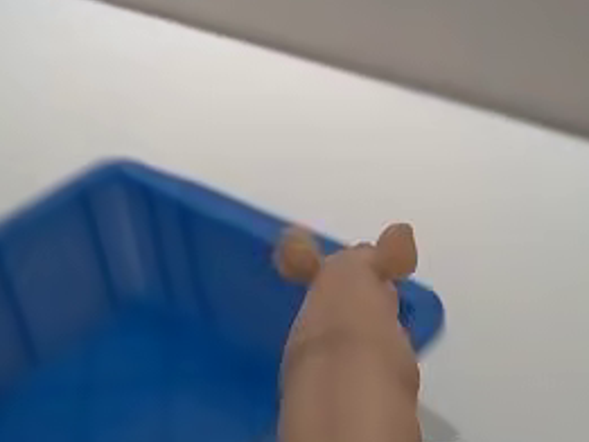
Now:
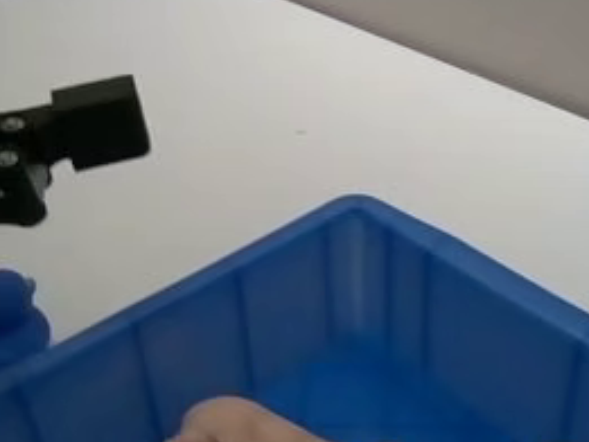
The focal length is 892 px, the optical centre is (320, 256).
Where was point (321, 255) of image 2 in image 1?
[86, 223]
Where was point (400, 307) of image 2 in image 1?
[172, 264]
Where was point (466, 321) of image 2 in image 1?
[228, 266]
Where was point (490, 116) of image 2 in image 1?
[274, 81]
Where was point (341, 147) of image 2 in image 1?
[129, 126]
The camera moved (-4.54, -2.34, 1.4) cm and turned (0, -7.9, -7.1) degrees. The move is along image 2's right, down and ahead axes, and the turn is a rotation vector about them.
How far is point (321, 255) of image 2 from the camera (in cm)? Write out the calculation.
Match in image 1: (86, 223)
Lens distortion: small
Corrected for the turn = (86, 223) rotated by (0, 7.9, 7.1) degrees = (219, 203)
Parallax in x = 219 − 321 = -102 px
Pixels from centre = 219 − 320 = -101 px
Depth = (focal length × move right − pixels from centre × move ahead) / parallax = (892 × (-4.54) − (-101) × 1.4) / (-102) = (-4049.68 − (-141.4)) / (-102) = -3908.28 / (-102) = 38.3 cm
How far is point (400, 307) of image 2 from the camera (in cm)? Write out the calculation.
Match in image 1: (172, 264)
Lens distortion: small
Corrected for the turn = (172, 264) rotated by (0, 7.9, 7.1) degrees = (296, 253)
Parallax in x = 296 − 400 = -104 px
Pixels from centre = 296 − 320 = -24 px
Depth = (focal length × move right − pixels from centre × move ahead) / parallax = (892 × (-4.54) − (-24) × 1.4) / (-104) = (-4049.68 − (-33.6)) / (-104) = -4016.08 / (-104) = 38.6 cm
